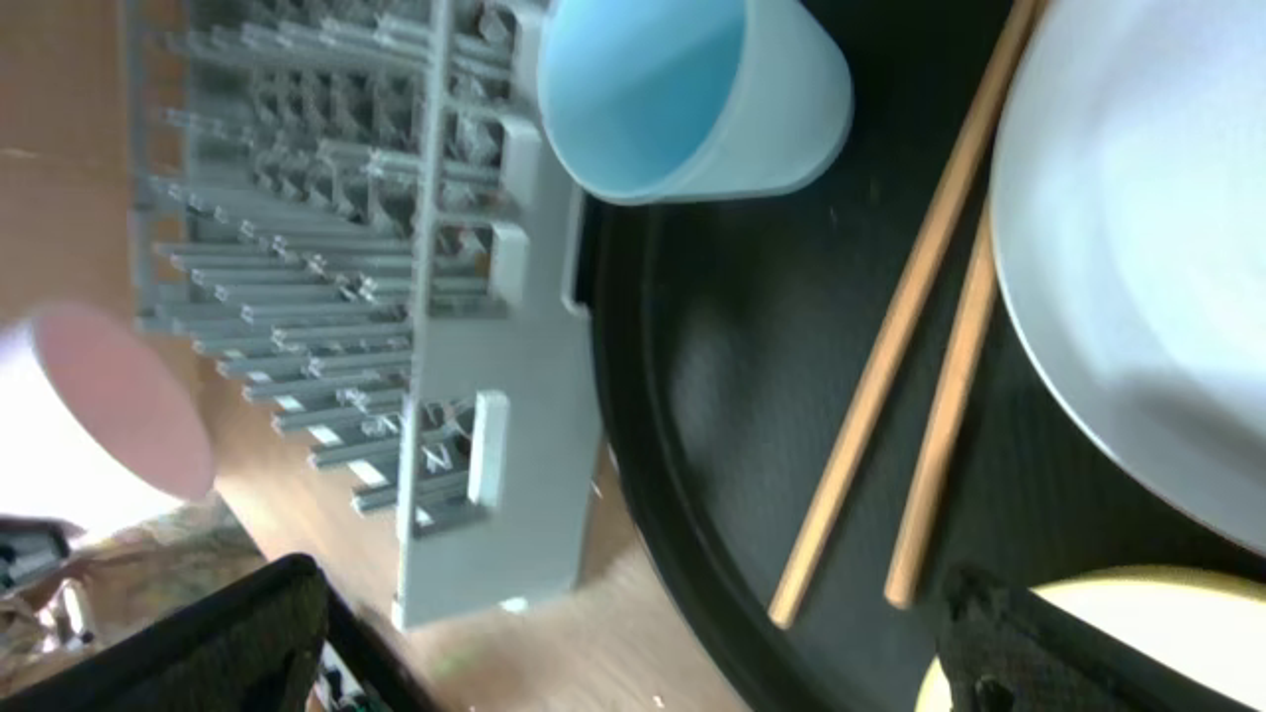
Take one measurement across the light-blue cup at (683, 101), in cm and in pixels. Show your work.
Real span ≈ 10.1 cm
Edges: (541, 101), (851, 101)
Span in pixels = 851 - 541 = 310 px
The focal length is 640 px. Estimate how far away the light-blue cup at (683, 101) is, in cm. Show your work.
Distance from the camera = focal length * real span / span in pixels = 640 * 10.1 / 310 = 20.9 cm
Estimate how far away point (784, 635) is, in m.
0.26
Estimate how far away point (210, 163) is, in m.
0.56
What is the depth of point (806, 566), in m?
0.24
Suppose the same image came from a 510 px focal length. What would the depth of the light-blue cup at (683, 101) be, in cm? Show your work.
Distance from the camera = focal length * real span / span in pixels = 510 * 10.1 / 310 = 16.6 cm
